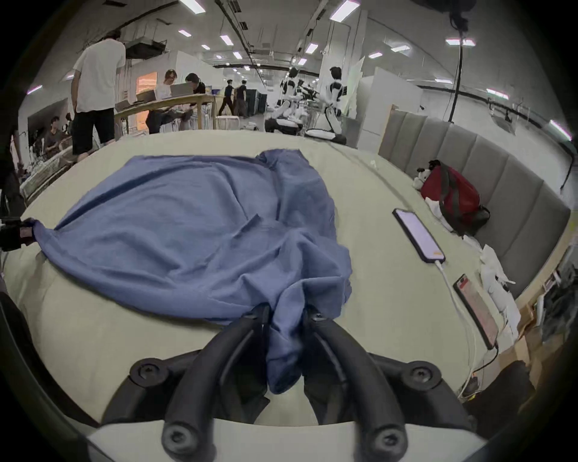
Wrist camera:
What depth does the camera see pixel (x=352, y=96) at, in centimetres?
251.7
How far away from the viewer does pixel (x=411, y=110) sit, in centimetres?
201.4
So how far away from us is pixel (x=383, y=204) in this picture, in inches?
15.2
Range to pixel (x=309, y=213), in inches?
10.2
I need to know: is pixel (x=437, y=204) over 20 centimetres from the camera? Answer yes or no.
yes
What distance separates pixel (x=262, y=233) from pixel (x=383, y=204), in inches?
12.9
